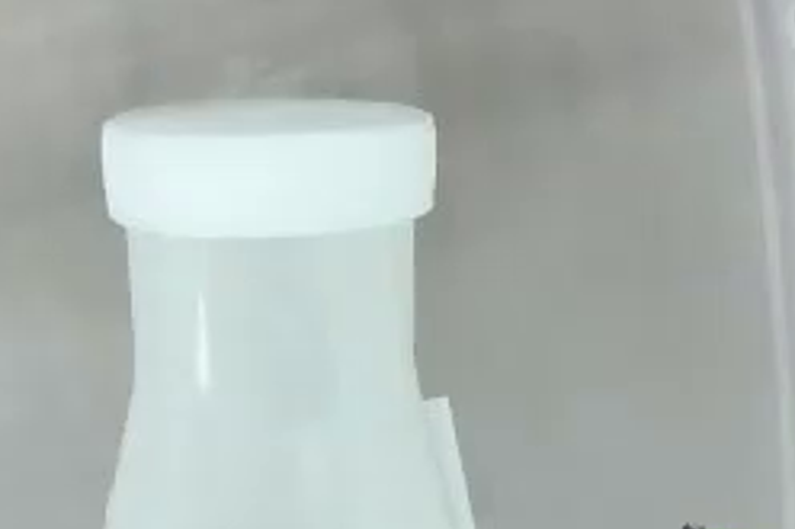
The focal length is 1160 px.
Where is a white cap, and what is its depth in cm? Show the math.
Pixel: (225, 165)
Endpoints: (104, 168), (434, 168)
Apparent span = 434 − 104 = 330 px
True span ≈ 4.9 cm
Distance = focal length × true span ÷ apparent span = 1160 × 4.9 ÷ 330 = 17.2 cm
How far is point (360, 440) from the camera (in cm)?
17.7
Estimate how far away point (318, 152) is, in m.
0.16
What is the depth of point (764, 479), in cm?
24.7
